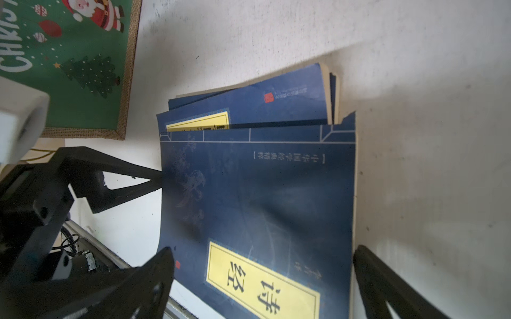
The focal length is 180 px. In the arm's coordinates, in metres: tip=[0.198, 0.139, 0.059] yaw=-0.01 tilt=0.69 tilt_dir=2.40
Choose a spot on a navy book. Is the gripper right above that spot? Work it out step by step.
Navy book: at (258, 188)
Spot straight below the gripper: (275, 243)
Error right in the image ~ -0.014 m
Error up in the image ~ 0.030 m
Image right, in the arm's axes = (cos(yaw), sin(yaw)) = (cos(-0.01), sin(-0.01)) = (1.000, -0.010)
Image up, in the arm's axes = (-sin(yaw), cos(yaw)) = (0.010, 1.000)
Move = error right * image right + error up * image up = -0.014 * (1.000, -0.010) + 0.030 * (0.010, 1.000) = (-0.014, 0.030) m
New position = tip + move = (0.198, 0.139) + (-0.014, 0.030) = (0.184, 0.169) m
Length of the move = sqrt((-0.014)**2 + 0.030**2) = 0.033 m
Lined up (within 0.02 m)? 0.033 >= 0.02, so no
